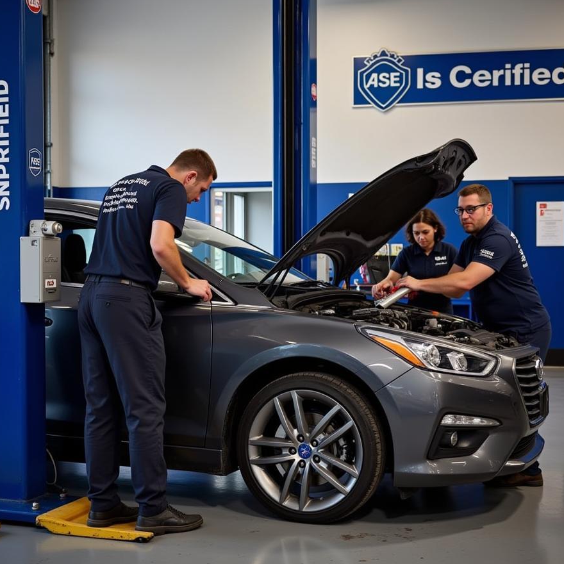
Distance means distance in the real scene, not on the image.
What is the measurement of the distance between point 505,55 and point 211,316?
26.6ft

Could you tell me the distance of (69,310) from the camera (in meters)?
3.90

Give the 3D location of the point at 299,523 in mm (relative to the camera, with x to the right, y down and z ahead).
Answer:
(77, 1053, 3643)

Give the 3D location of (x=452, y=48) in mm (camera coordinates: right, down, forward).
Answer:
(2195, -3014, 10728)

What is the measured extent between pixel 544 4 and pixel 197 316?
334 inches

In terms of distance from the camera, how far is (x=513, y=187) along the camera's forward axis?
10528 millimetres

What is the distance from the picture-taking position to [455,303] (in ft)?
33.5

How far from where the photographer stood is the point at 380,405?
11.6 ft

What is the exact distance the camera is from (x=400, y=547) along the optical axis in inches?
132

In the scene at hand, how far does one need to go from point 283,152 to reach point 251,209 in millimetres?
8428

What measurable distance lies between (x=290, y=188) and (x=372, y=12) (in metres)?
5.25

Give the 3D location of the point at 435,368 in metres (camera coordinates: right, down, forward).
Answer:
(0.63, 0.36, 3.45)

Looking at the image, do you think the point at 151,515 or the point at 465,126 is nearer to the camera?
the point at 151,515

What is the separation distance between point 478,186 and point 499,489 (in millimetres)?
1650

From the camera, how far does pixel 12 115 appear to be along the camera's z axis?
3656 mm

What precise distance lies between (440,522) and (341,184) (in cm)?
776

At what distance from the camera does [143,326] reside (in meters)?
3.46

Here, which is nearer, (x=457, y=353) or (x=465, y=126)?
(x=457, y=353)

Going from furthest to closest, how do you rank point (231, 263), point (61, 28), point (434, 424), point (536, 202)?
1. point (61, 28)
2. point (536, 202)
3. point (231, 263)
4. point (434, 424)

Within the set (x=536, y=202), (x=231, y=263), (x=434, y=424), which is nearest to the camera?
(x=434, y=424)

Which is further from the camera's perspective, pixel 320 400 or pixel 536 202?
pixel 536 202

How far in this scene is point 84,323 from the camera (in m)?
3.52

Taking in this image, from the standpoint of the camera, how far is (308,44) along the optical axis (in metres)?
6.66
